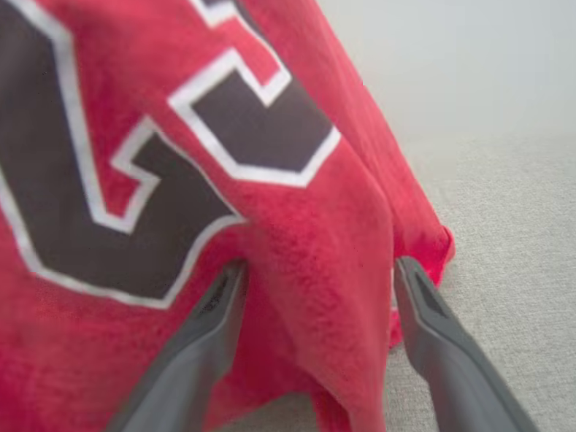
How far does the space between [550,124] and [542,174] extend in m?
0.55

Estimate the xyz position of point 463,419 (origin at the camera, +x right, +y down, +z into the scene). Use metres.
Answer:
(0.031, 0.036, 0.062)

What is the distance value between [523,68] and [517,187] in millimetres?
522

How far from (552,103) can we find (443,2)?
0.33 metres

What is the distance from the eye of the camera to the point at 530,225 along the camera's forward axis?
0.857ft

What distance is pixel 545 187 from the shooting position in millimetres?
300

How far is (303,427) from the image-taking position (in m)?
0.17

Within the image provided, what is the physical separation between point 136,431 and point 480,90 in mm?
817

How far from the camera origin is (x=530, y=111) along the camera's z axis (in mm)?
716

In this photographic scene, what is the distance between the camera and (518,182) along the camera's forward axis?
314 mm

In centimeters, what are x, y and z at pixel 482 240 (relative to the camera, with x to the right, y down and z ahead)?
(14.1, 1.8, 25.4)

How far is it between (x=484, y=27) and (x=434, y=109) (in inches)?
6.80

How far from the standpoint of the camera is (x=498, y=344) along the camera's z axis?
18.7cm

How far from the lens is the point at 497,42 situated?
646 millimetres

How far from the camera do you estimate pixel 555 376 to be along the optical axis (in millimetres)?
169

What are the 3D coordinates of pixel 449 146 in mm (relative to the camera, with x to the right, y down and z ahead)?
(186, -80, 403)

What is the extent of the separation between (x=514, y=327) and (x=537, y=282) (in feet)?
0.14

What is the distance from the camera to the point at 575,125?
0.72 metres
